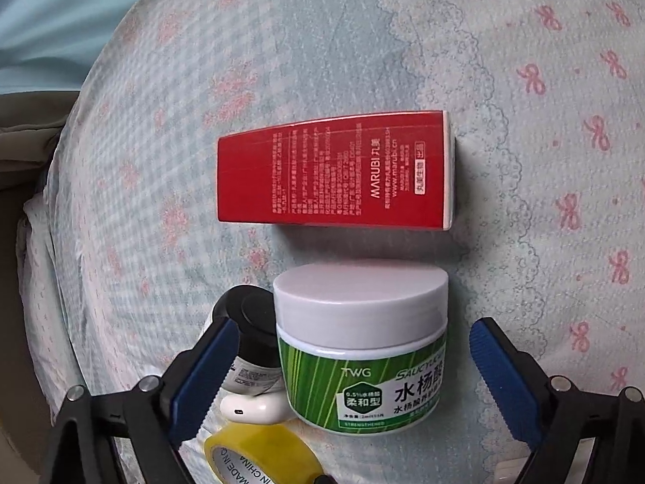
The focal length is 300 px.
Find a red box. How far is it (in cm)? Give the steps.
Position in the image: (335, 172)
Edges: (335, 117), (335, 225)
Apparent size = 225 - 117 = 108 px
Physical size: about 4.0 cm
Depth = focal length * physical size / apparent size = 300 * 4.0 / 108 = 11.1 cm
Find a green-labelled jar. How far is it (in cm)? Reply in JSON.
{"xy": [361, 349], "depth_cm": 8.6}
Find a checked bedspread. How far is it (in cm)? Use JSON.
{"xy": [570, 150], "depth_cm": 10.0}
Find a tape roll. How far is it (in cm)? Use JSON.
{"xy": [262, 465], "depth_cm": 15.2}
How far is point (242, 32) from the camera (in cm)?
16.3
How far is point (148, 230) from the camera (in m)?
0.228
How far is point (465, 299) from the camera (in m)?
0.130
